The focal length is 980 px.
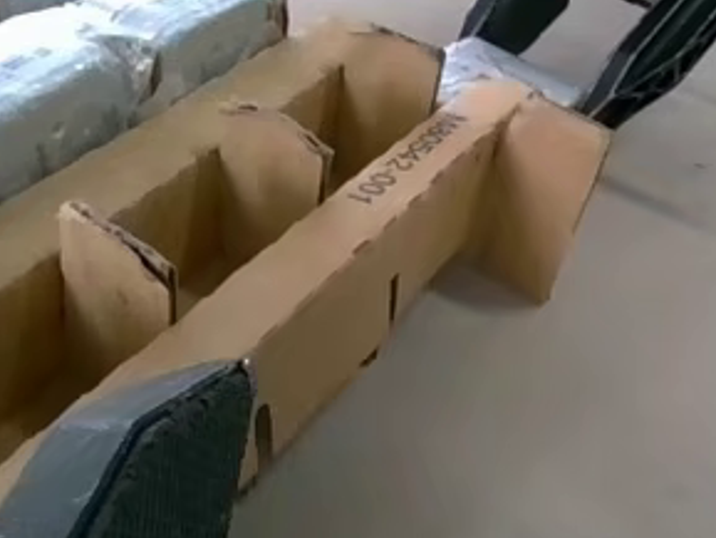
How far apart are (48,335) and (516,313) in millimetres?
106

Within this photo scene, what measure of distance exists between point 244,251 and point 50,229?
44 mm

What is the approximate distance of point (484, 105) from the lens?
0.228 metres

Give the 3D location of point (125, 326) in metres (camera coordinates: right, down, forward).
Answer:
(-0.041, 0.011, 0.182)

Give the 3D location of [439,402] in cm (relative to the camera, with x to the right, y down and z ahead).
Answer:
(1.8, 3.0, 21.5)

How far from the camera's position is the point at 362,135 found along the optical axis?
0.243 meters

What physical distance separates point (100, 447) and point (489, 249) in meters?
0.171

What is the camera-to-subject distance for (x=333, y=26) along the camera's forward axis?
253mm

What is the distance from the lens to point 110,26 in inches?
8.54

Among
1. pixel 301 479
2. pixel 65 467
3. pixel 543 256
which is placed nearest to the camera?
pixel 65 467

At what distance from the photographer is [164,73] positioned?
220 millimetres

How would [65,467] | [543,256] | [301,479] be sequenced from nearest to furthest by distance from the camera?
1. [65,467]
2. [301,479]
3. [543,256]

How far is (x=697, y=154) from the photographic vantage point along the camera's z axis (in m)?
0.298

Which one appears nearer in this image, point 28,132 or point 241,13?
point 28,132

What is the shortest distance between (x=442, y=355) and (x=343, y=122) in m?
0.064

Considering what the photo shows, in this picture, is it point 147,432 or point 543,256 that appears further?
point 543,256

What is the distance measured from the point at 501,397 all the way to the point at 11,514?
0.514 ft

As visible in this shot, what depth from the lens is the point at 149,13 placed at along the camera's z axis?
0.731 ft

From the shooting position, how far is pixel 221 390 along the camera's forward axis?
0.095 metres

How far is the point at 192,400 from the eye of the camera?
89 mm

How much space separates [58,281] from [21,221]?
0.52 inches

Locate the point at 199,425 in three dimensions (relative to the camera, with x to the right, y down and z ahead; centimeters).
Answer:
(-1.4, 1.4, 8.9)

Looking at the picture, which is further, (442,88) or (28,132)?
(442,88)
